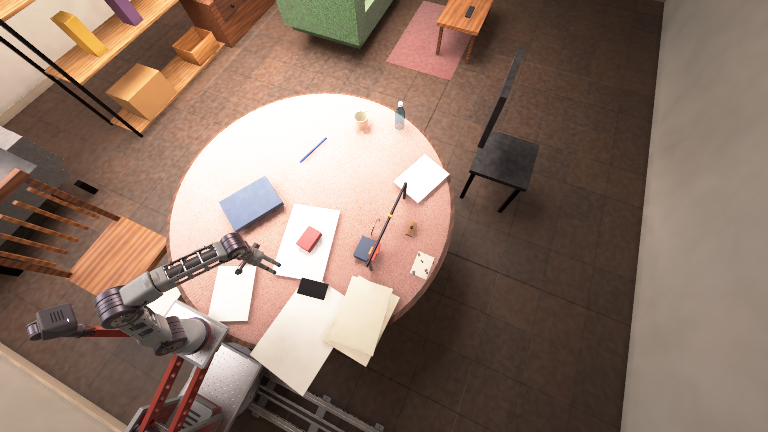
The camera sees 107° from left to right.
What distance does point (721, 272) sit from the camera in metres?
1.694

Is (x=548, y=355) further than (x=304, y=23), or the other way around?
(x=304, y=23)

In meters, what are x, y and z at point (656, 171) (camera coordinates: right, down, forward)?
(2.475, -0.404, 2.589)

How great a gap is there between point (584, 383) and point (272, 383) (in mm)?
2255

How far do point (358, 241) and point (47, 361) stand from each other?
8.695ft

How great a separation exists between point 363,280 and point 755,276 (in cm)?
209.1

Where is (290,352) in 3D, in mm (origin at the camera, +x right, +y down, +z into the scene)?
(-482, 703, 1469)

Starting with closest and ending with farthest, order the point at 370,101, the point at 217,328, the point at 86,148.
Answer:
the point at 217,328
the point at 370,101
the point at 86,148

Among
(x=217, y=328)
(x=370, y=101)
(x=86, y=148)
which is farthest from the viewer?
(x=86, y=148)

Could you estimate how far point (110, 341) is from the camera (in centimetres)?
222.9

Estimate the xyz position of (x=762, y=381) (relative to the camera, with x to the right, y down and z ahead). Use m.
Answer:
(1.760, 0.770, 1.326)

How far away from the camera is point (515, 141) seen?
2.284 meters

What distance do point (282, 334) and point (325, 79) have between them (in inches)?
111.61

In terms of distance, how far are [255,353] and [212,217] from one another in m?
0.875

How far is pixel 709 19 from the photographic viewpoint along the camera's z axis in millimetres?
2693

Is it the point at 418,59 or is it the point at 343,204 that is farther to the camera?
the point at 418,59

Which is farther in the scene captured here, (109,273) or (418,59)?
(418,59)

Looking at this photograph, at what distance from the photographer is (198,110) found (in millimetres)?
3145

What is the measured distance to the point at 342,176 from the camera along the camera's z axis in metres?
1.890

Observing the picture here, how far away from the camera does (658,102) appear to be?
2.970m

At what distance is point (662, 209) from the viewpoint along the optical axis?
7.679 ft

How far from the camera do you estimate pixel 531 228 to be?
2519 mm

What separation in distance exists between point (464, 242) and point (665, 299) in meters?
1.401
